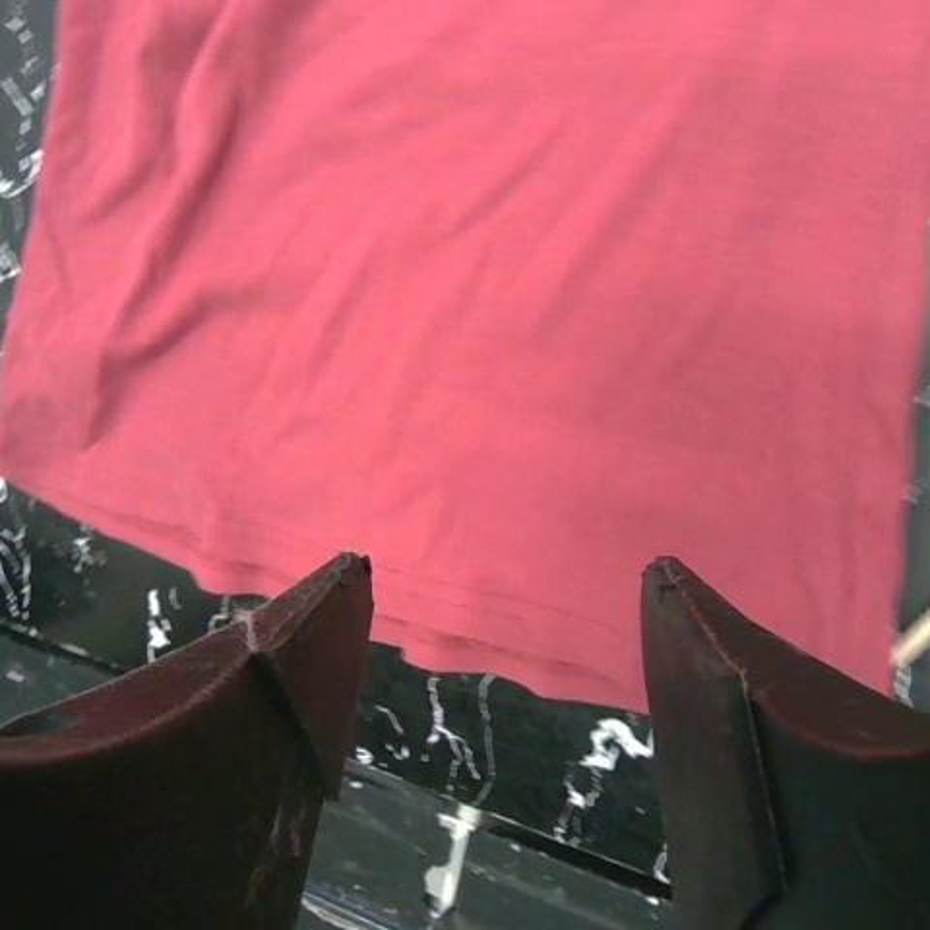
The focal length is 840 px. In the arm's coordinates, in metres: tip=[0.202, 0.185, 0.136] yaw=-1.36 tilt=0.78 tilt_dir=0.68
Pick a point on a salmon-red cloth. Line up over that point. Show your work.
Salmon-red cloth: pixel (477, 279)
Where the gripper would land: (674, 460)
Error right in the picture ≈ -0.065 m
Error up in the picture ≈ 0.055 m
Picture right, in the arm's axes = (cos(yaw), sin(yaw)) = (cos(-1.36), sin(-1.36)) = (0.209, -0.978)
Picture up, in the arm's axes = (-sin(yaw), cos(yaw)) = (0.978, 0.209)
Move = error right · picture right + error up · picture up = -0.065 · (0.209, -0.978) + 0.055 · (0.978, 0.209) = (0.040, 0.075) m
Target = tip + move = (0.202, 0.185) + (0.040, 0.075) = (0.242, 0.260) m
Distance to move = √(0.040² + 0.075²) = 0.085 m
Lined up to begin with (within 0.02 m)? 0.085 ≥ 0.02, so no
